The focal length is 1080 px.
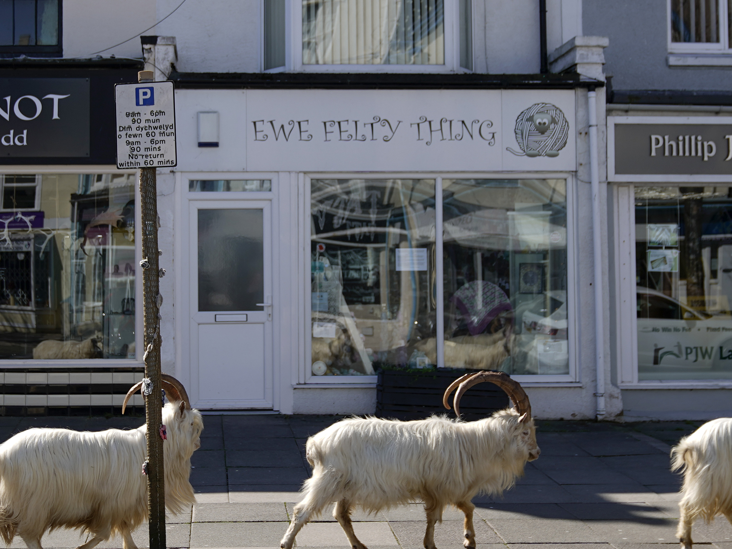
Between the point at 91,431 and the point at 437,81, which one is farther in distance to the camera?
the point at 437,81

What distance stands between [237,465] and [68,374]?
297 centimetres

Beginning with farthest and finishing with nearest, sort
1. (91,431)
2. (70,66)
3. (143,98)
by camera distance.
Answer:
(70,66) → (91,431) → (143,98)

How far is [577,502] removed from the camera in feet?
30.4

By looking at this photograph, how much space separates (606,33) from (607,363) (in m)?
4.03

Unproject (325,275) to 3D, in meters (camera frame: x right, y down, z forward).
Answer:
(-0.49, 0.01, 12.65)

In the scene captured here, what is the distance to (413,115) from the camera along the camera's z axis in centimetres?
1252

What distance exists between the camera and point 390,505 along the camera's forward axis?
7.44m

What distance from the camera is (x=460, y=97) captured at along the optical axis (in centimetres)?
1259

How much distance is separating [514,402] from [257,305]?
5.34 metres

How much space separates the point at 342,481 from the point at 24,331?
616cm

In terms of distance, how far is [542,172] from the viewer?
12847mm

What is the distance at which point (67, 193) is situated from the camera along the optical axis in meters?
12.2

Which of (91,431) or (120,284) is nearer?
(91,431)

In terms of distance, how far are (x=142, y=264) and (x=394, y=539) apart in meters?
2.77

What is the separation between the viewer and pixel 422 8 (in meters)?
13.1

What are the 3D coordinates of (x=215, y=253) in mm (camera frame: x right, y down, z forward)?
(-1754, -241, 12416)

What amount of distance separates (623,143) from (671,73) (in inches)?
56.7

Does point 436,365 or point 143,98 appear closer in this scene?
point 143,98

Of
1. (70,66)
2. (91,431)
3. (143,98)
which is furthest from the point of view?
(70,66)

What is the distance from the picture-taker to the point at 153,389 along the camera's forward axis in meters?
6.98

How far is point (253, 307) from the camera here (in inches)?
491

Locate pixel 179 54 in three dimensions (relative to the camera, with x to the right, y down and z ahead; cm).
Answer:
(-228, -269, 1288)
